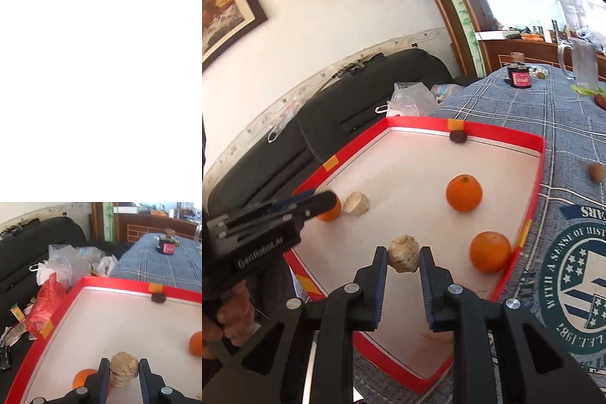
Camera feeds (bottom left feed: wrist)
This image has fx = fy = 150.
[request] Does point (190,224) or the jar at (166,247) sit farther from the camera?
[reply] My answer is point (190,224).
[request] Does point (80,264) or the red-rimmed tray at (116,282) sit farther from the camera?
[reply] My answer is point (80,264).
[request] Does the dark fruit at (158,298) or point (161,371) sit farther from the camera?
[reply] My answer is the dark fruit at (158,298).
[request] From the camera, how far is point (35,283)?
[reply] Roughly 87.9 centimeters from the viewpoint.
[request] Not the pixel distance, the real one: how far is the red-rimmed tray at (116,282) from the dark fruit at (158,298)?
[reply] Around 8.1 centimeters, point to point.
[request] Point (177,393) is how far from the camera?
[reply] 6.2 centimeters, roughly.
